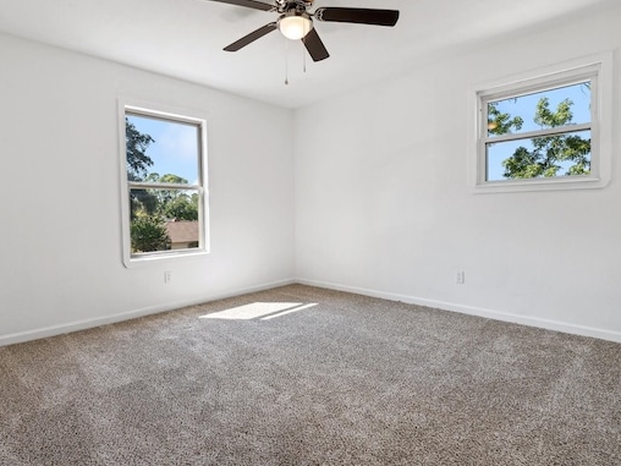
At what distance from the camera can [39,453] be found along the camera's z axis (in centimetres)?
153

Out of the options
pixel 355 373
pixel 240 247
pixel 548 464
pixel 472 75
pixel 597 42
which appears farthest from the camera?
pixel 240 247

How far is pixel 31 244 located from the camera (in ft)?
9.38

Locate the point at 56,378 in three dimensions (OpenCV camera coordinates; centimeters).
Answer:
(-162, 93, 222)

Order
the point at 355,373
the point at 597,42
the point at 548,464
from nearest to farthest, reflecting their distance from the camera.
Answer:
the point at 548,464, the point at 355,373, the point at 597,42

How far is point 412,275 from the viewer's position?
4.04 meters

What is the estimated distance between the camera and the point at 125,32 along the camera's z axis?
2752 millimetres

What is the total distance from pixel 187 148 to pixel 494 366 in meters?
3.59

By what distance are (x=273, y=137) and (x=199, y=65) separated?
1583 millimetres

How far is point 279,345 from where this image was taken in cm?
282

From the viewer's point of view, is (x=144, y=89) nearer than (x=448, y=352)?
No

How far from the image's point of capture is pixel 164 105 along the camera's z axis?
3684 mm

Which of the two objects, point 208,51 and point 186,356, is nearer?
point 186,356

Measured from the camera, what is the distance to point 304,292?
4.60m

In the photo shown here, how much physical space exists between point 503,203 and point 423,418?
2.30m

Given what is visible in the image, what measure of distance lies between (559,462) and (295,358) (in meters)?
1.52

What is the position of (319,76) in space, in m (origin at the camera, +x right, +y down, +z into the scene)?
(0.09, -1.71, 3.89)

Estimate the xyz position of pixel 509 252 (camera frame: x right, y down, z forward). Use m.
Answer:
(1.80, 0.17, 3.39)

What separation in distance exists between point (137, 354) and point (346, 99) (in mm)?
3631

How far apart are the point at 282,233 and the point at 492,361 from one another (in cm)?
313

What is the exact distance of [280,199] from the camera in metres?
5.02

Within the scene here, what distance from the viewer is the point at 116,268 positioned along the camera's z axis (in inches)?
134
